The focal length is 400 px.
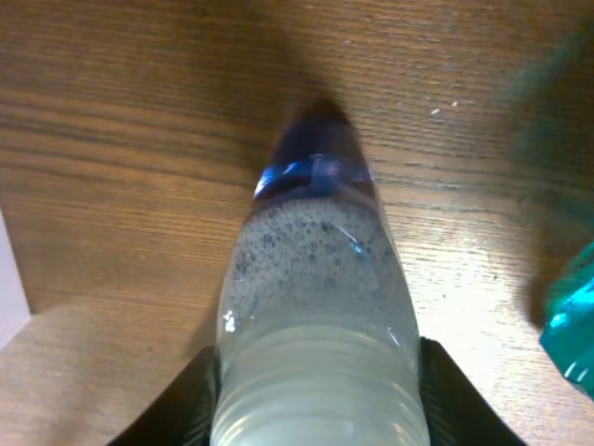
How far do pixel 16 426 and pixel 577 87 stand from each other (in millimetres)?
372

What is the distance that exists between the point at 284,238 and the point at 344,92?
0.101 m

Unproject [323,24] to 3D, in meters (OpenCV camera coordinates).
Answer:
(0.010, -0.076, 0.153)

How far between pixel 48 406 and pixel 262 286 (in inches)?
10.16

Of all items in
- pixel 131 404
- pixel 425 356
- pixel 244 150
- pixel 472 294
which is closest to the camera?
pixel 425 356

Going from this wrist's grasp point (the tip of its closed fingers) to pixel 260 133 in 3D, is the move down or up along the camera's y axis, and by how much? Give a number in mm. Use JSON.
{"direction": "up", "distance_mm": 73}

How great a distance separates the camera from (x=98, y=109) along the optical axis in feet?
0.567

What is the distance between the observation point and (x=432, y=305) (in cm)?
20.5

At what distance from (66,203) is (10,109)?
0.153 ft

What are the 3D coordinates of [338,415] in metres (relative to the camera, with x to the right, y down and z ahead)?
(0.007, 0.032, 0.068)

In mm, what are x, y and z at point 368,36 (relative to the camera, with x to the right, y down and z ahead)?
(27, -72, 154)

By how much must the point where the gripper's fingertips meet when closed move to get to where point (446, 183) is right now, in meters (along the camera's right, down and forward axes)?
(0.066, -0.052, 0.082)

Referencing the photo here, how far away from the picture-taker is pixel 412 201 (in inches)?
7.13

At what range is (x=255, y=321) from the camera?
3.06 inches

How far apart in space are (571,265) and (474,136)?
0.272 feet

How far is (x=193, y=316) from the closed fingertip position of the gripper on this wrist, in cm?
13.6

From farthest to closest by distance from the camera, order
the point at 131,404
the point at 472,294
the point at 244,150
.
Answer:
the point at 131,404
the point at 472,294
the point at 244,150

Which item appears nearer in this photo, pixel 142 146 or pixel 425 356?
pixel 425 356

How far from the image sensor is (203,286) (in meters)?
0.209

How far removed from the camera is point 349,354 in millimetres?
72

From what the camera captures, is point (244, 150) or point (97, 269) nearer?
point (244, 150)

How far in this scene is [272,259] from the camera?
81 millimetres

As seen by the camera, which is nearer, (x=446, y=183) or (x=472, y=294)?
(x=446, y=183)

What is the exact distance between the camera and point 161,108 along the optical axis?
17.1cm

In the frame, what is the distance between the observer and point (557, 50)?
151 mm

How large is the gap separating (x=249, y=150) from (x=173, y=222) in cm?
5.3

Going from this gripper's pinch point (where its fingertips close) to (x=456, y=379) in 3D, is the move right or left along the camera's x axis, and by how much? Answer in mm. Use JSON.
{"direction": "right", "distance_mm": 28}
